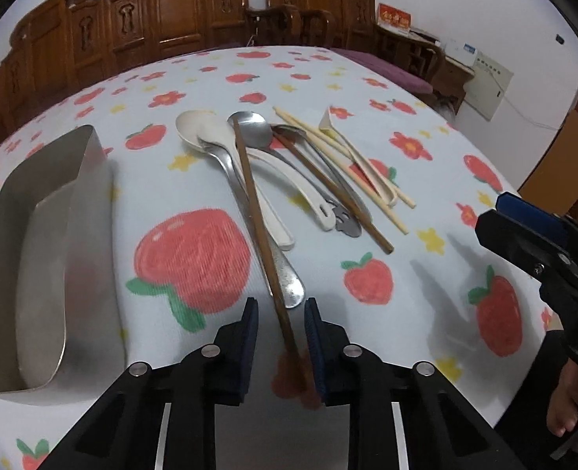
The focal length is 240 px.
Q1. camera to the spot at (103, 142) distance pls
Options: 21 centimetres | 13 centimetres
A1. 21 centimetres

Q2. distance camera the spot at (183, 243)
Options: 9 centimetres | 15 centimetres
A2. 15 centimetres

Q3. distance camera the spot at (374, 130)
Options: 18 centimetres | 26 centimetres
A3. 26 centimetres

